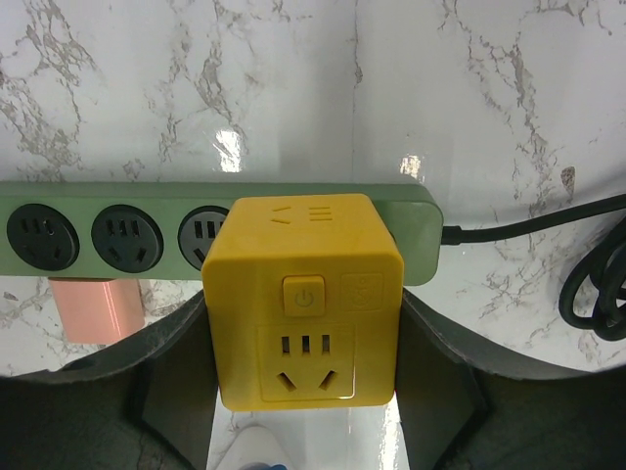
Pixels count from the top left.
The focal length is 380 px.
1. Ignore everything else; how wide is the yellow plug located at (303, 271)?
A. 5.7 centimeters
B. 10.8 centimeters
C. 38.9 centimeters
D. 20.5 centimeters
A.
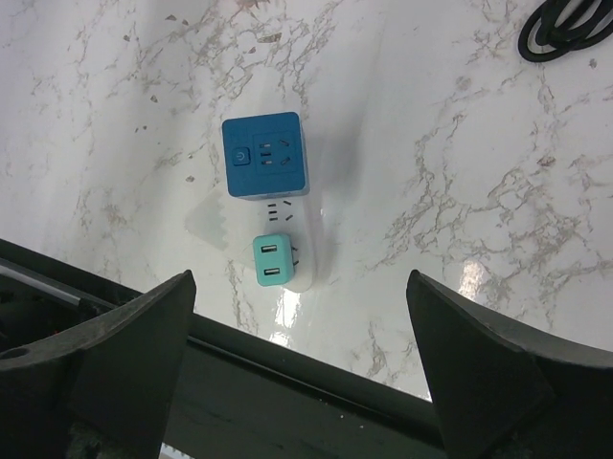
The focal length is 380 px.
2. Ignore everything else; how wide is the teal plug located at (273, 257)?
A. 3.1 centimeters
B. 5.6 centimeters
A.
